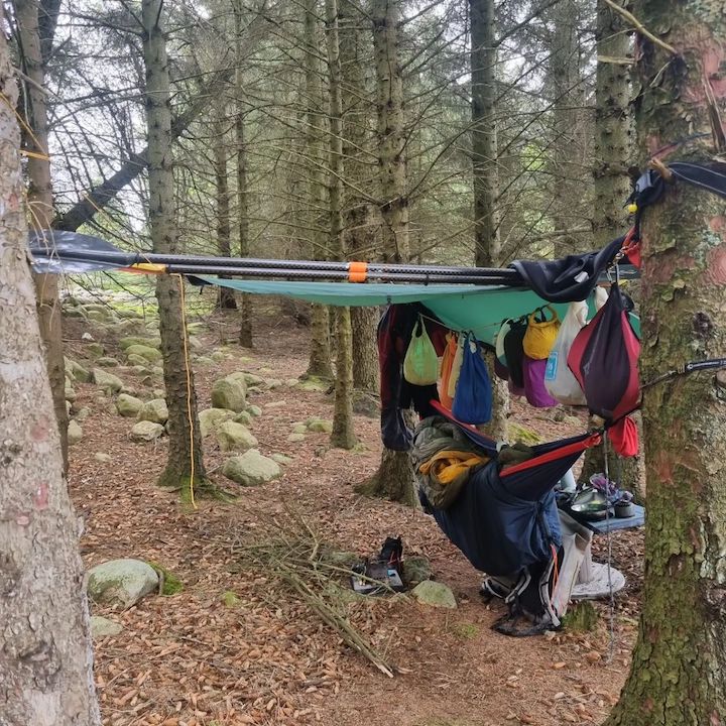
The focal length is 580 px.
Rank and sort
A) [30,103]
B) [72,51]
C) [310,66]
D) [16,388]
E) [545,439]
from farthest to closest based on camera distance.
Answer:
[545,439], [310,66], [72,51], [30,103], [16,388]

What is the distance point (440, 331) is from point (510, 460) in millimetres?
1125

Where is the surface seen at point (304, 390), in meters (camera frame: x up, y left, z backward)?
(-0.40, 0.86, -8.35)

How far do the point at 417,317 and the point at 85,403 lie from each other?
4.79 m

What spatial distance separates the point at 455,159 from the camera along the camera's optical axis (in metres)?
5.75

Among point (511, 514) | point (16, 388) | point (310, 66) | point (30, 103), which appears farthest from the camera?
point (310, 66)

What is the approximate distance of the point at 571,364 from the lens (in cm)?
202

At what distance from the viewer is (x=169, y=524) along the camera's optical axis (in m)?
3.72

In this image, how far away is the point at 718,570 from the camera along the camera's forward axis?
4.38 ft

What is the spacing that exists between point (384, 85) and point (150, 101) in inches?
63.3

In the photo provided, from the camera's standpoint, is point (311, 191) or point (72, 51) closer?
point (72, 51)

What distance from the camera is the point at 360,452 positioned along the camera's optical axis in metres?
5.64

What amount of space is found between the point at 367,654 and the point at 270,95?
629 centimetres

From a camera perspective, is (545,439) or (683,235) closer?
(683,235)

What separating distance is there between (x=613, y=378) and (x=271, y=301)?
1122 centimetres

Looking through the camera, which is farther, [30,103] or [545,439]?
[545,439]

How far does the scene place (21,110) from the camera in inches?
139

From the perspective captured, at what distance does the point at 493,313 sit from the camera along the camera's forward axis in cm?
298

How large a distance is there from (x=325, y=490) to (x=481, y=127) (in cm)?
301

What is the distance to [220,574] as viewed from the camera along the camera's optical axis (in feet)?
10.1

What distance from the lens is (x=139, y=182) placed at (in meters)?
4.78

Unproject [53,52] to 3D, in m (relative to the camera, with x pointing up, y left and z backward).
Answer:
(2.14, 2.13, -3.97)

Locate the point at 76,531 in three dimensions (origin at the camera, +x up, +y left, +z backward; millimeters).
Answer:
(-401, 681, -1365)
